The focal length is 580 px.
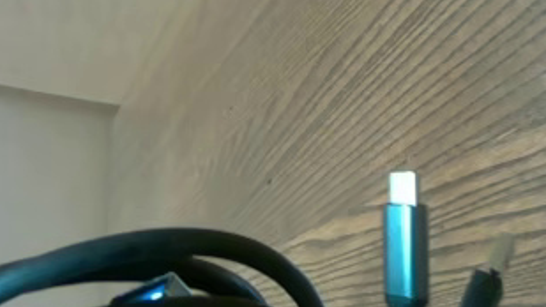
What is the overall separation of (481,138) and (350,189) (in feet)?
0.365

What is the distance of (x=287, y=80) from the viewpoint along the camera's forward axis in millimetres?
451

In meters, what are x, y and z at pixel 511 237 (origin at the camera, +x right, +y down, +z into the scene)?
(0.102, 0.036, 0.234)

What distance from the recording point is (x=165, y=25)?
80.3cm

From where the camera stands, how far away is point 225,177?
1.793 ft

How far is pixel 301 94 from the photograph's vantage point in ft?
1.398

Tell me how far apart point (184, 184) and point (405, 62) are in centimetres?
39.3

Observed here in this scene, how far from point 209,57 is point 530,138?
0.450 meters

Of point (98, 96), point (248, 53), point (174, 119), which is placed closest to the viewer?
point (248, 53)

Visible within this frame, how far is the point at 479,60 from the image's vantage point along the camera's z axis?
0.858 ft

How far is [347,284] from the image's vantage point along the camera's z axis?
344mm

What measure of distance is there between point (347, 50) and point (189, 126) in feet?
1.060

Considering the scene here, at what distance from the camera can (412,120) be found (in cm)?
30.3

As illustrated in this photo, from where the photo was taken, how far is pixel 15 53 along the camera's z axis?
0.862 m

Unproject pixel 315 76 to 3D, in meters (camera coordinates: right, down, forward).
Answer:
(0.031, -0.055, 0.409)

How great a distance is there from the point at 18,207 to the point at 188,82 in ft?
1.434

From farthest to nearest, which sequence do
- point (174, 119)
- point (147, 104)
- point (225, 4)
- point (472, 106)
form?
point (147, 104)
point (174, 119)
point (225, 4)
point (472, 106)

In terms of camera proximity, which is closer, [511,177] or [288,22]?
[511,177]

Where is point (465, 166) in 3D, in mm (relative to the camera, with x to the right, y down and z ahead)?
(91, 6, 263)

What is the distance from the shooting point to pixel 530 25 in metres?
0.235

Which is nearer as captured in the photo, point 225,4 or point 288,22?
point 288,22

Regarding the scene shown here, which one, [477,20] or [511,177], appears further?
[477,20]

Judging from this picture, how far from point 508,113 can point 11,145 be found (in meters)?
0.897
